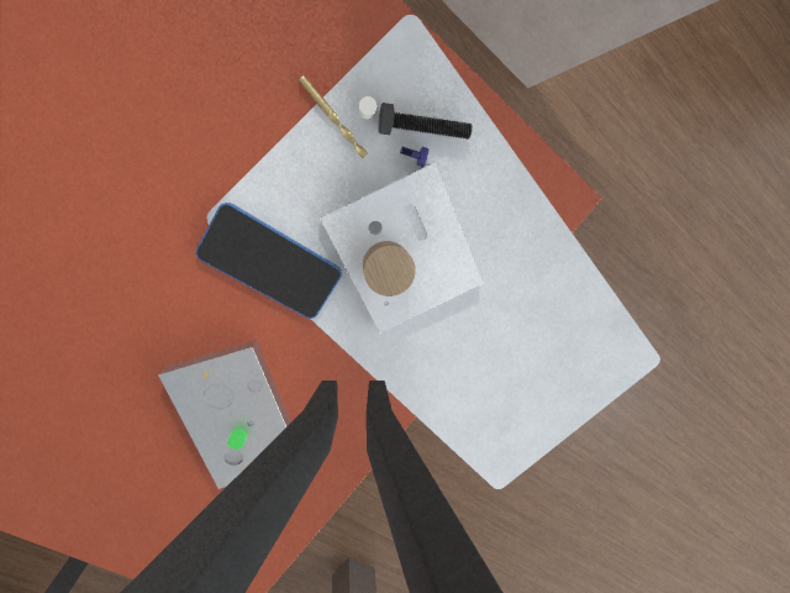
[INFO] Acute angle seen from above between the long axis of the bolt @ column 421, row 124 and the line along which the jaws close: 6°
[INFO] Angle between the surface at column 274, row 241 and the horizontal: 1°
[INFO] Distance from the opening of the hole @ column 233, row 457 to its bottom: 0.5 centimeters
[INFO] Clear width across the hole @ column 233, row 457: 2.2 centimeters
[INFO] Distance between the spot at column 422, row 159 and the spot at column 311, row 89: 12.6 centimeters
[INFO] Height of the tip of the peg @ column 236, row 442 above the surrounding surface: 1.2 centimeters
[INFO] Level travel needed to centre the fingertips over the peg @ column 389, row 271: 5.2 centimeters
